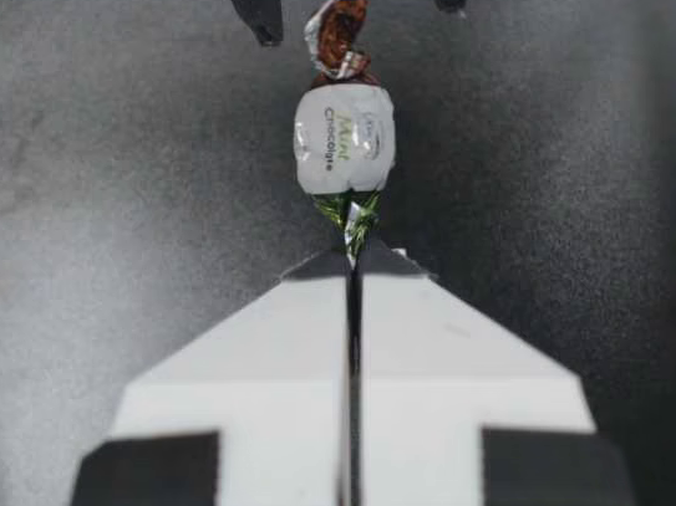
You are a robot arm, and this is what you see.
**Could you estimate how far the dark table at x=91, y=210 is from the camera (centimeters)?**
about 40.3 cm

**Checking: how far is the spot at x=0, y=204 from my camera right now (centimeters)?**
about 40.9 cm

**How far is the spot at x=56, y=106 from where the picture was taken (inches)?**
about 16.7 in

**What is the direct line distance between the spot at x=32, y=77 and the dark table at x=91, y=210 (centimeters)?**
about 8.7 cm

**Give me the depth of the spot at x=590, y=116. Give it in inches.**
about 15.5 in

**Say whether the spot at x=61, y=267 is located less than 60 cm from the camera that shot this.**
yes

